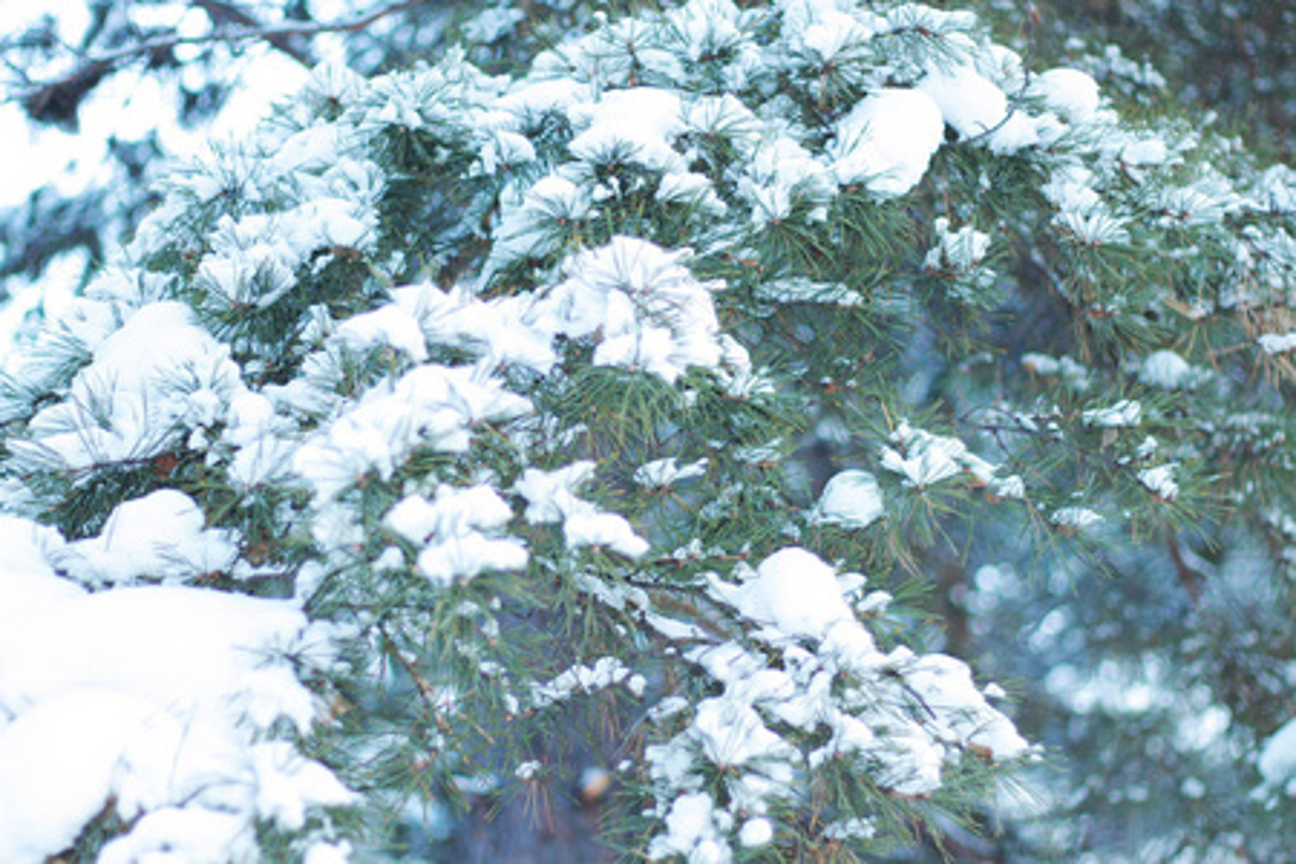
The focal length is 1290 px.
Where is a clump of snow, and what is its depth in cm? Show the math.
Pixel: (404, 424)
Edges: (295, 468), (502, 387)
Apparent size = sqrt((502 - 295)^2 + (468 - 387)^2) = 222 px
Actual size: about 19.0 cm
Depth = focal length * actual size / apparent size = 1290 * 19.0 / 222 = 110.4 cm
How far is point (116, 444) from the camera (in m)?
1.356
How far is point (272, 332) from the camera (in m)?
1.538
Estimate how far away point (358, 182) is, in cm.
161.0
